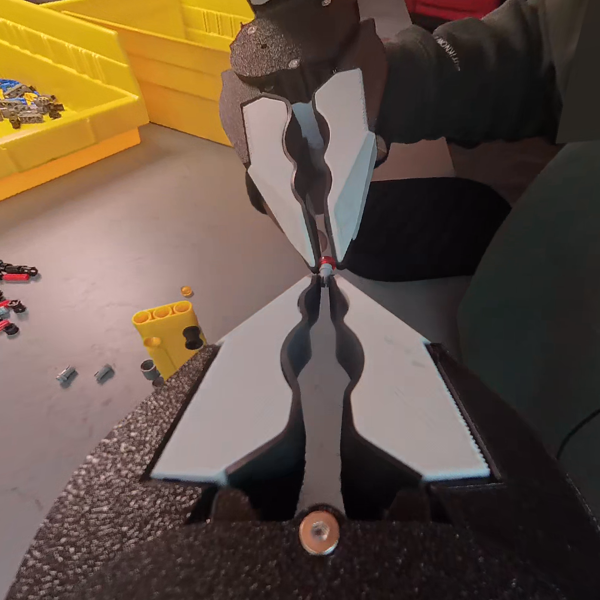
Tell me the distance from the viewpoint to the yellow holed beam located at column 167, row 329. That's 0.15 m.
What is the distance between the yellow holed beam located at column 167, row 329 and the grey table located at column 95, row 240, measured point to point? Roughly 0.21 m in a straight line.
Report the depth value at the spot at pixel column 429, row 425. It's 0.07 m away.
